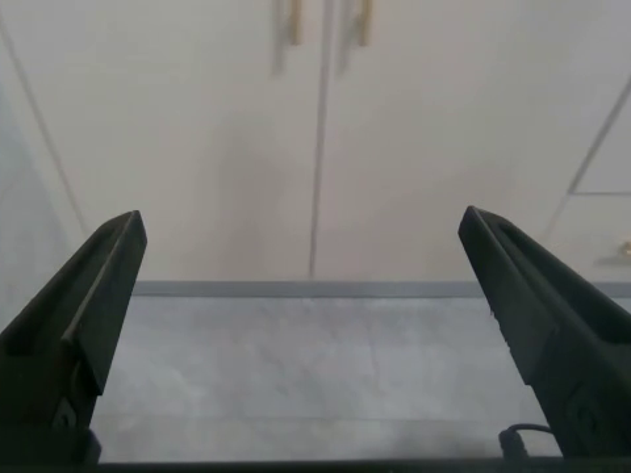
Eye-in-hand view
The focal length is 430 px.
Looking at this photo, what's the depth of the double cabinet doors at column 314, row 118?
61.9 centimeters
Camera distance of the point at column 460, row 67?
58.4 centimeters
What's the depth to the point at column 584, row 113?
64.8 centimeters
Camera-to-point at column 283, row 272 range?
84.3 centimeters
Range to the point at column 538, row 157?
69.5 centimeters
depth from camera for the point at column 176, row 421
75.7 centimeters
Of the two, the point at column 396, row 308 and the point at column 266, row 59, which one is farther back?
the point at column 396, row 308
